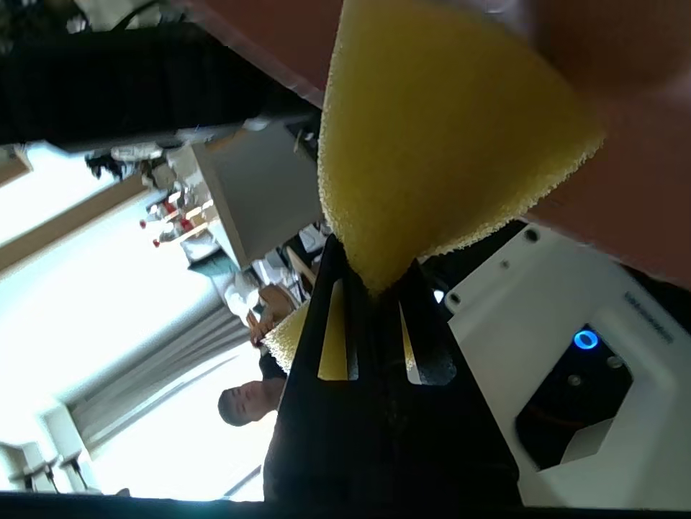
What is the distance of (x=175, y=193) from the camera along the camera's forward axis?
1.693m

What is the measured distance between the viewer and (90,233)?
132.55 inches

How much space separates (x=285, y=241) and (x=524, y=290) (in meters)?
1.502

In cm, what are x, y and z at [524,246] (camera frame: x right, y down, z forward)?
(13.2, -1.0, 34.7)

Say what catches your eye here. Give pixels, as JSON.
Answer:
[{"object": "sponge", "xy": [435, 136]}]

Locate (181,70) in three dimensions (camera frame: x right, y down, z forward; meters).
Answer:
(-0.105, -0.121, 0.290)

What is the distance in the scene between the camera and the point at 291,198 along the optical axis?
1690mm

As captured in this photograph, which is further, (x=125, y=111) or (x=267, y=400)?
(x=267, y=400)

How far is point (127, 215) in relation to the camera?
3.486m

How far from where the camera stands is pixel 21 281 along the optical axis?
10.628 ft

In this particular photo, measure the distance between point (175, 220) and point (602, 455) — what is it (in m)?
1.581

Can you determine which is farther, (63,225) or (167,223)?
(63,225)

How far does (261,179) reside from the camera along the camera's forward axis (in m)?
1.582

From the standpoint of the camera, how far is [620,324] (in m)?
0.293

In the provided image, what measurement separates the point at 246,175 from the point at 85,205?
96.63 inches

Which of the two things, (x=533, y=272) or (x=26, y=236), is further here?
(x=26, y=236)

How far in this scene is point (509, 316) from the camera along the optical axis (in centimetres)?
24.5

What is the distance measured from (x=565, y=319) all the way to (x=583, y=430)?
0.165 m
